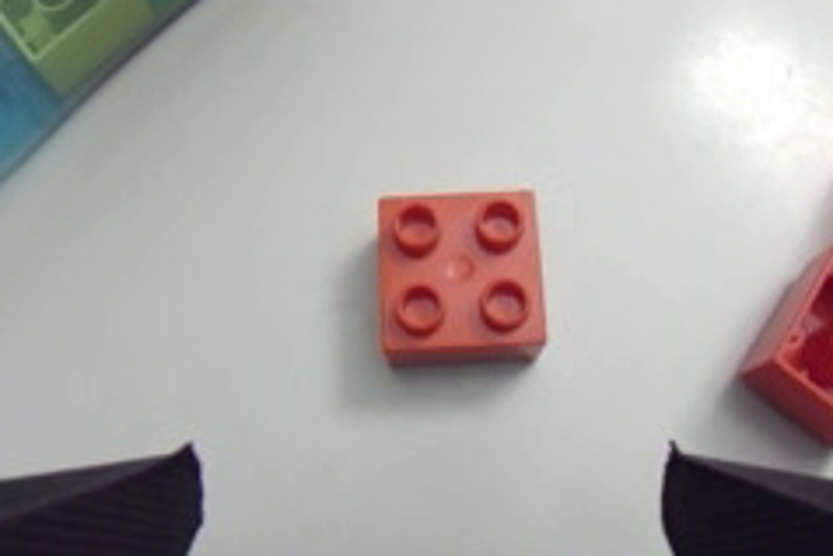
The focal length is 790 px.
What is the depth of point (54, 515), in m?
0.07
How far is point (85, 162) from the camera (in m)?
0.18
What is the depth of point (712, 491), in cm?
9.0
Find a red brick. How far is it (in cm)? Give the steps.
Pixel: (463, 271)
Endpoints: (374, 281), (539, 271)
Span in pixels = sqrt((539 - 374)**2 + (281 - 271)**2) = 165 px
True span ~ 3.2 cm
Distance = focal length * true span / span in pixels = 790 * 3.2 / 165 = 15.3 cm
